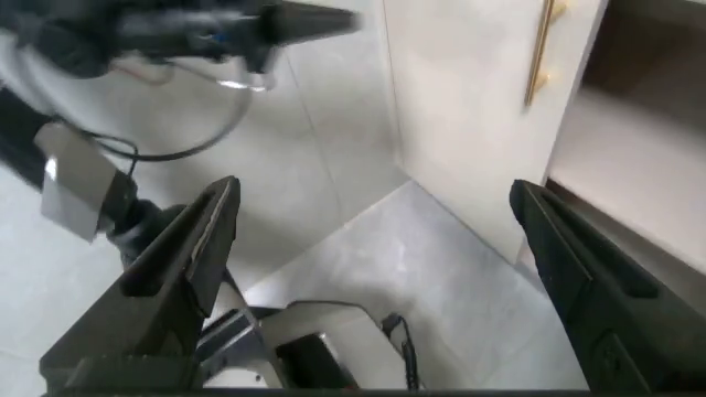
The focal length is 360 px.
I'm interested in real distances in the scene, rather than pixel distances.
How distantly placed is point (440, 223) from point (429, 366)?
394 mm

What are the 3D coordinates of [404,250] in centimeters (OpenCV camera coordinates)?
(15.2, 15.5, 105.6)

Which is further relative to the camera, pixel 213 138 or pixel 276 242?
pixel 276 242

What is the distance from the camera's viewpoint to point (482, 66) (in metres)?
0.522

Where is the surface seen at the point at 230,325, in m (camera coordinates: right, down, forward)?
(-0.163, 0.171, 0.481)

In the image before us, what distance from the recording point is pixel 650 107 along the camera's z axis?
0.658 meters

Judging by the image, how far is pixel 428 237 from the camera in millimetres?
1054

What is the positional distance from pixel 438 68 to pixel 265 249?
671 mm

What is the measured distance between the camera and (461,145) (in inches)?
26.77

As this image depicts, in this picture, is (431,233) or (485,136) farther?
(431,233)

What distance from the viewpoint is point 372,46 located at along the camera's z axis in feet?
2.458

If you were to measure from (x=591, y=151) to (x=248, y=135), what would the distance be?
648 mm

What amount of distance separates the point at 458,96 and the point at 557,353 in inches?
23.81

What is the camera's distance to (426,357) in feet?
2.872

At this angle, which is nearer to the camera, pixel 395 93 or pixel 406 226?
pixel 395 93

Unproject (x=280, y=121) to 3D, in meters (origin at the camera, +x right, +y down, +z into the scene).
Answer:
(-0.150, -0.160, 0.762)

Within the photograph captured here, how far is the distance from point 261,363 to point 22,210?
1.772 feet

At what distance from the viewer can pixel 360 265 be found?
42.33 inches

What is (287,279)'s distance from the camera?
1.128 m

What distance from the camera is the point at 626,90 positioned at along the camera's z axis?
0.691 metres

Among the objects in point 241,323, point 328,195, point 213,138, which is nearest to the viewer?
point 241,323

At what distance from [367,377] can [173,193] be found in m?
0.538

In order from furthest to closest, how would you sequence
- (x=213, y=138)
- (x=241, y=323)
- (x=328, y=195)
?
(x=328, y=195) → (x=213, y=138) → (x=241, y=323)
